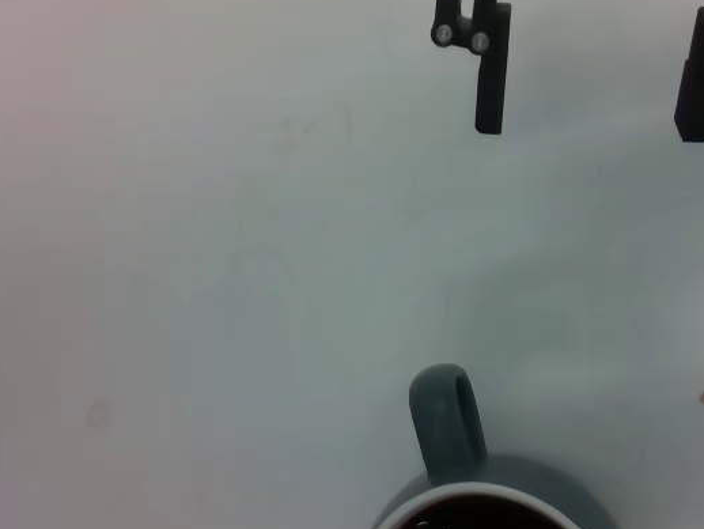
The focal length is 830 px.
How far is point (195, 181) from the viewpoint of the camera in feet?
1.202

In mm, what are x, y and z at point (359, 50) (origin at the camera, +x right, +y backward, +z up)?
(3, -359, 92)

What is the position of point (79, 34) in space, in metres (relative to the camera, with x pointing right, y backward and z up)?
(-0.127, -0.394, 0.107)

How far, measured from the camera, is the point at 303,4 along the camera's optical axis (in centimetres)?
36.9

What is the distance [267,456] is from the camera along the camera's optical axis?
0.336 m

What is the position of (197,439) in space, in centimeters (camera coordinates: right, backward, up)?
(-6.4, -34.4, -7.3)

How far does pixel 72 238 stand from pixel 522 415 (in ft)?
0.694

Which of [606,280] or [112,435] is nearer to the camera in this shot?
[606,280]

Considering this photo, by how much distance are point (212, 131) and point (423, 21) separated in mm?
103

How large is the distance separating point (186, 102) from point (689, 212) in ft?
0.710

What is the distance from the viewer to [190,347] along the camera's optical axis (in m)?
0.353

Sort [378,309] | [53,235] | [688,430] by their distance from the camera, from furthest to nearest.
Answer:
[53,235] > [378,309] > [688,430]

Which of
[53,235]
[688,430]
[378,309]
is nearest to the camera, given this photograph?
[688,430]

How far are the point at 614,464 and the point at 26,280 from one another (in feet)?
0.862

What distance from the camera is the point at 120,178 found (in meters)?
0.375

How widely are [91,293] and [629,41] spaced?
0.817 feet

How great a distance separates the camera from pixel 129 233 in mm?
370

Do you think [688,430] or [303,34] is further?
[303,34]

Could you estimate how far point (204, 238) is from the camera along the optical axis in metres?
0.360

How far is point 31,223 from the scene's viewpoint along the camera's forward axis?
382 millimetres

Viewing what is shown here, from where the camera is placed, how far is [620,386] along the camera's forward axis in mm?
309

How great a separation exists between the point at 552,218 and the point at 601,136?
3.7 cm
